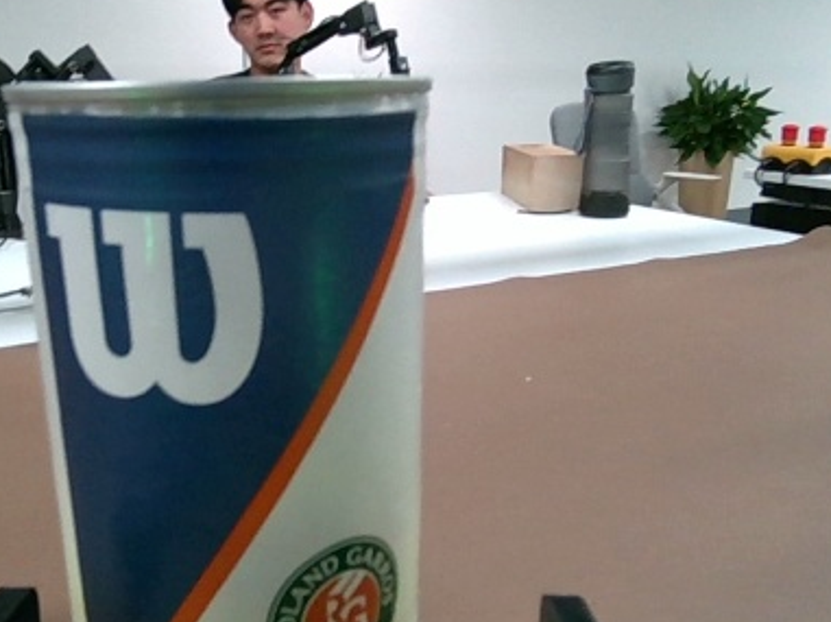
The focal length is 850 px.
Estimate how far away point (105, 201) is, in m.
0.125
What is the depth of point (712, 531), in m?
0.393
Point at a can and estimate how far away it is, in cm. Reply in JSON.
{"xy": [232, 450], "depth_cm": 13.5}
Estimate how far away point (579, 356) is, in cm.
64.4
